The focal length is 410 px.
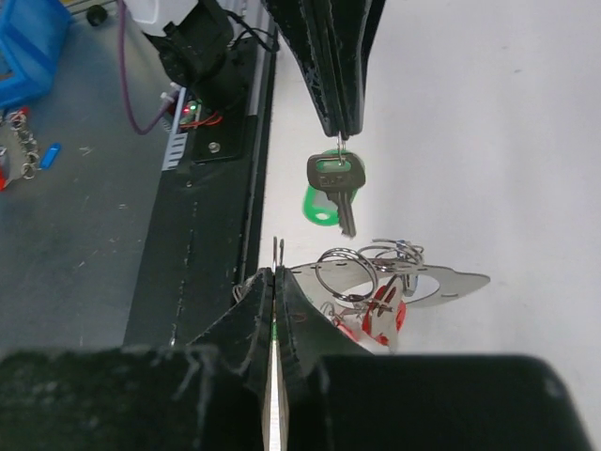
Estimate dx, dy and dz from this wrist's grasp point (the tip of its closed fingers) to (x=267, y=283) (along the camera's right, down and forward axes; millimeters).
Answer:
(-1, -1, -23)

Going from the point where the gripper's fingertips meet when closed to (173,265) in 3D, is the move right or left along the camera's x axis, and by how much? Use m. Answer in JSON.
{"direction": "left", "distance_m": 0.138}

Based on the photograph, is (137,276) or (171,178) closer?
(137,276)

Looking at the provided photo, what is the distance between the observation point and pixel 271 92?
0.525 m

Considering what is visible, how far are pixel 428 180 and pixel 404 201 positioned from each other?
3.2 centimetres

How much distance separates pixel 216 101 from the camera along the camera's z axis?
50.9cm

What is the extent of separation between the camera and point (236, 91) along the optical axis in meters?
0.517

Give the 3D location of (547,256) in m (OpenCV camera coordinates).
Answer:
(0.207, 0.027, 0.350)

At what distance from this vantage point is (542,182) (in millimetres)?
376

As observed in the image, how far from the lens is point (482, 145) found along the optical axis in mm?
408

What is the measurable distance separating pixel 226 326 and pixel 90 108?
0.661 metres

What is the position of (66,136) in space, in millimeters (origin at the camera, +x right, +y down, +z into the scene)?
(-372, -141, 621)

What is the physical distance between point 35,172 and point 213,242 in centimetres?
36.6

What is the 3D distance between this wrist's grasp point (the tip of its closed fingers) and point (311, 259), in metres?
0.265

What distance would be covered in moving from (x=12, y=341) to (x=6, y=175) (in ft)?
0.949

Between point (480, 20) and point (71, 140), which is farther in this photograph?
point (71, 140)

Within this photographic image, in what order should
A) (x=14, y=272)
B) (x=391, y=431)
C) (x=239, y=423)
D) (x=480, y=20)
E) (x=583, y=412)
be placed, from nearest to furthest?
1. (x=391, y=431)
2. (x=239, y=423)
3. (x=583, y=412)
4. (x=480, y=20)
5. (x=14, y=272)

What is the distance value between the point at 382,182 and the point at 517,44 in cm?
20.9

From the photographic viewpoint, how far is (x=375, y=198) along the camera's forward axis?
0.419 metres

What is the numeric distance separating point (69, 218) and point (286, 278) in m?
0.524

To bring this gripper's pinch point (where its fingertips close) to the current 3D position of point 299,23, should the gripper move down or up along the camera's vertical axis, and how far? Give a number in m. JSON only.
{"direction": "up", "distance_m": 0.081}

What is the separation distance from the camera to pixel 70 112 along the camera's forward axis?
2.104 ft

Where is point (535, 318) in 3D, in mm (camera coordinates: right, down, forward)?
(189, 75, 334)

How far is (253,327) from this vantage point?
0.089 metres

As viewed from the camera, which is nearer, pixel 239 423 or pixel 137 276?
pixel 239 423

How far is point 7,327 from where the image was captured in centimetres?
50.3

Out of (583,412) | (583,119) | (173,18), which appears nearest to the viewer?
(583,412)
